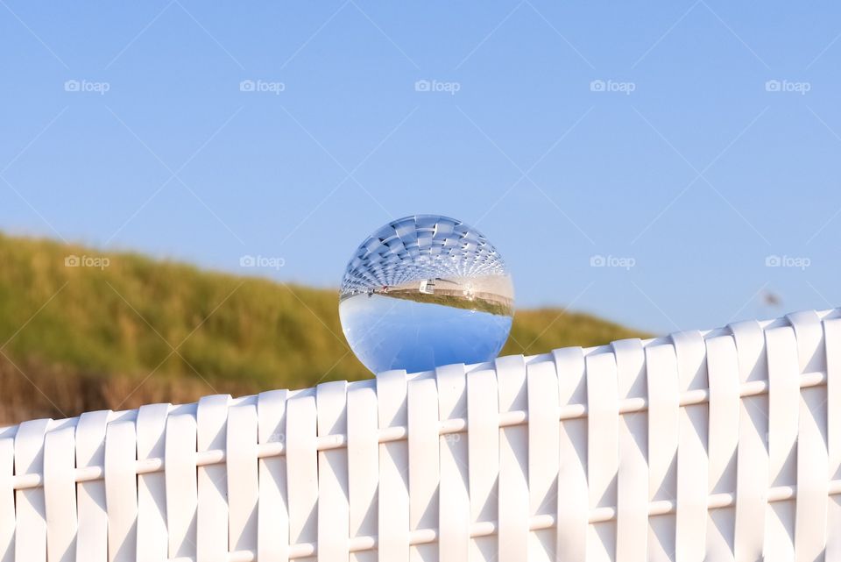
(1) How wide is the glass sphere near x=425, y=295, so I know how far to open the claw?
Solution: The width across the glass sphere near x=425, y=295 works out to 8.0 cm.
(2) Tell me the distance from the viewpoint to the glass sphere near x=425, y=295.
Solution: Relative to the camera, the glass sphere near x=425, y=295 sits at a depth of 60.6 cm.
